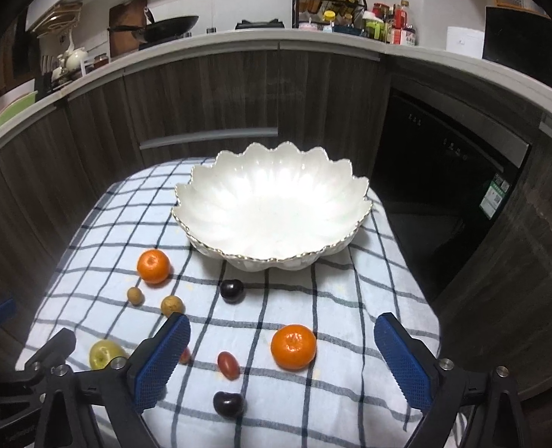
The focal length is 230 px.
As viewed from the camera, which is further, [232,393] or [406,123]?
[406,123]

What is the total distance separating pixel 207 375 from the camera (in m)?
0.19

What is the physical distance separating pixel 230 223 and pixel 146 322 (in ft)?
0.63

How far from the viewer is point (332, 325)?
0.23m

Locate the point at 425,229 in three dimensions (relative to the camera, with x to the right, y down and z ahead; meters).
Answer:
(0.423, 0.007, 0.563)

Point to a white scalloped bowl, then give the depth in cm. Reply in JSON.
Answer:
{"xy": [275, 207], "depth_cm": 38.4}

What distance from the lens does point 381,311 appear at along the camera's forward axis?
0.24 m

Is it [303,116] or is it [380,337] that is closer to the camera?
[380,337]

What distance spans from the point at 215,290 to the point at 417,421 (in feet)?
0.91

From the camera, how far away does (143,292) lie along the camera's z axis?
0.27 metres

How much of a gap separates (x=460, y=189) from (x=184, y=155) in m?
0.96

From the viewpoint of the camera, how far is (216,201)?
38.7 cm

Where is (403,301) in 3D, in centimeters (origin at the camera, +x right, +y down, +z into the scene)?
(15.8, 9.2, 24.4)

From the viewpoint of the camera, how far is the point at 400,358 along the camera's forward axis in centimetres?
7.5

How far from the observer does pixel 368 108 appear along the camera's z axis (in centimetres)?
76.8

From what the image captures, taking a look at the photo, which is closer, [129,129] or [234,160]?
[234,160]

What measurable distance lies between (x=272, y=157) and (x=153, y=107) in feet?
2.14

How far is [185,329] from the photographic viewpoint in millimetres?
100

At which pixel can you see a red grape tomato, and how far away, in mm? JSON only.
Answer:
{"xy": [228, 364], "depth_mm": 191}
